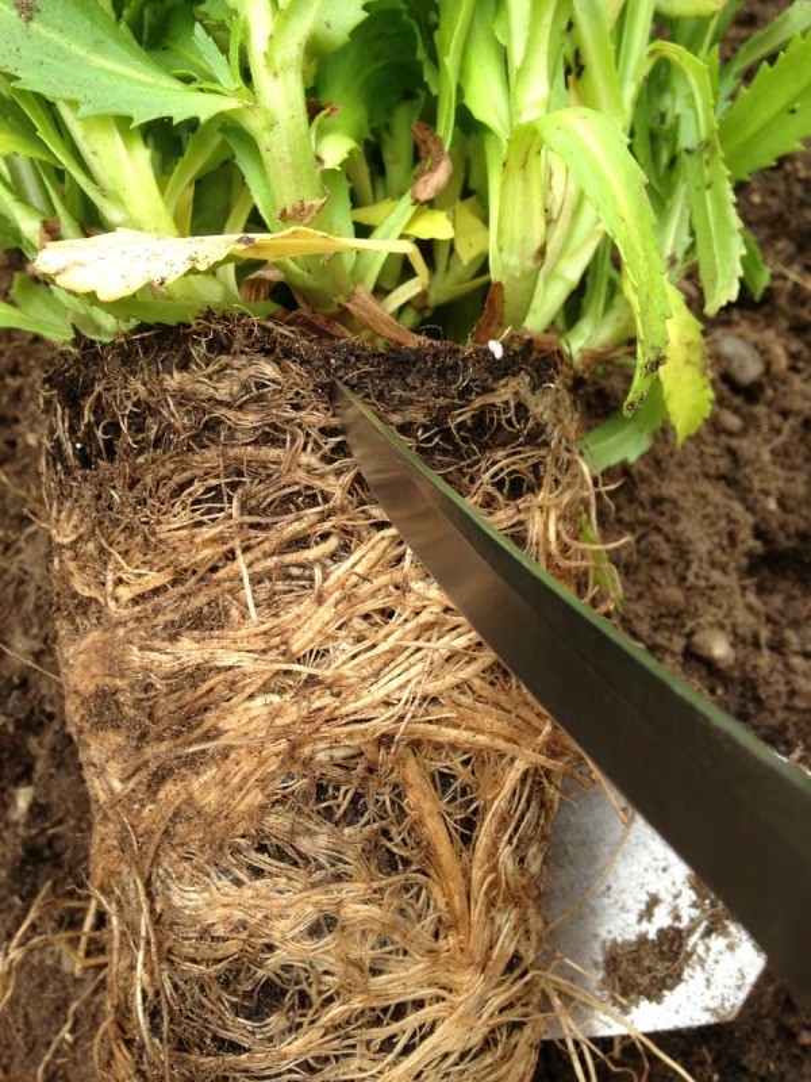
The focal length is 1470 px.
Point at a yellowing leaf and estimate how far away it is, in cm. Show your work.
Position in the image: (183, 256)
Edges: (34, 264), (410, 242)
Size in the image = √((410 − 34)² + (264 − 242)²) = 377 px
Physical size ≈ 8.7 cm
Depth = focal length × physical size ÷ size in the image = 1470 × 8.7 ÷ 377 = 33.9 cm
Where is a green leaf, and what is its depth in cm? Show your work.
Position in the image: (622, 222)
Edges: (581, 108), (649, 387)
Size in the image = √((649 − 581)² + (387 − 108)²) = 287 px
Physical size ≈ 6.6 cm
Depth = focal length × physical size ÷ size in the image = 1470 × 6.6 ÷ 287 = 33.8 cm
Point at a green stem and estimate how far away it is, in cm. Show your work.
Position in the image: (119, 171)
Edges: (66, 102), (170, 236)
Size in the image = √((170 − 66)² + (236 − 102)²) = 170 px
Physical size ≈ 4.2 cm
Depth = focal length × physical size ÷ size in the image = 1470 × 4.2 ÷ 170 = 36.3 cm
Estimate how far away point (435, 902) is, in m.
0.382
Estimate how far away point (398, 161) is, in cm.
40.7
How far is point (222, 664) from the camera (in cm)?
37.2
